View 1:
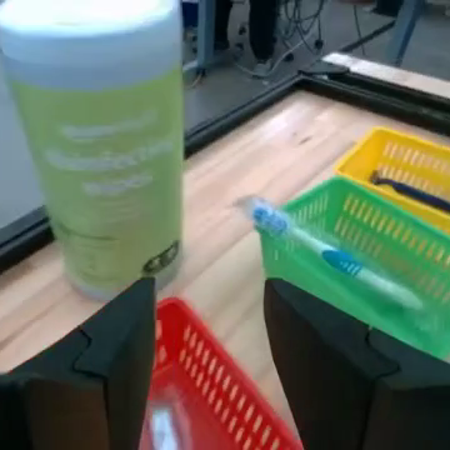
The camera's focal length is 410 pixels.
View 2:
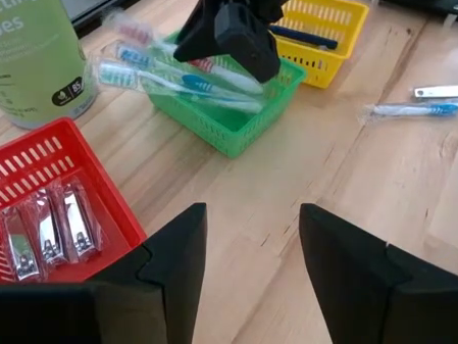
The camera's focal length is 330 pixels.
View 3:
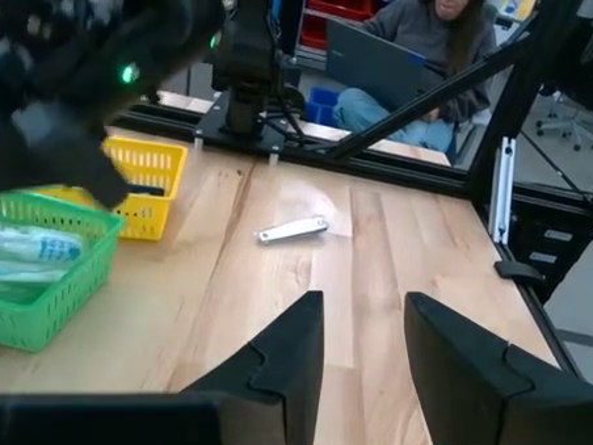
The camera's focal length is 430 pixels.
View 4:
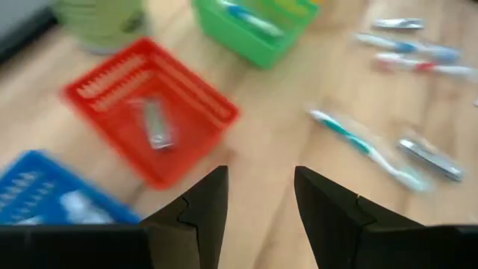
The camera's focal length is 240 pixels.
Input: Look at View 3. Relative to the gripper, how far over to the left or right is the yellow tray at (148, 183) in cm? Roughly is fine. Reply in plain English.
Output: It's 21 centimeters left.
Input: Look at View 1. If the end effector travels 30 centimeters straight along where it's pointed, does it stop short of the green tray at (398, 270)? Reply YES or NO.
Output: NO
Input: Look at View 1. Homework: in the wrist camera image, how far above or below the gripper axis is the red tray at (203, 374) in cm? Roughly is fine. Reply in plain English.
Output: Around 12 centimeters down, I think.
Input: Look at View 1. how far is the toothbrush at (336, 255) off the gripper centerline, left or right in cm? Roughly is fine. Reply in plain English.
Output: Just about 11 centimeters right.
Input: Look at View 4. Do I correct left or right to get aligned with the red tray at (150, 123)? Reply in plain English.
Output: Easy: left.
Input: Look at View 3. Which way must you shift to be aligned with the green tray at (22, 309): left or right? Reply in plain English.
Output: Left, judging by the image.
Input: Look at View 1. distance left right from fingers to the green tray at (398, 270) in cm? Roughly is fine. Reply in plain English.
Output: Something like 18 centimeters right.
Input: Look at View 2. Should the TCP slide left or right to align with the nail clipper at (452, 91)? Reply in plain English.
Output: I'd say right.
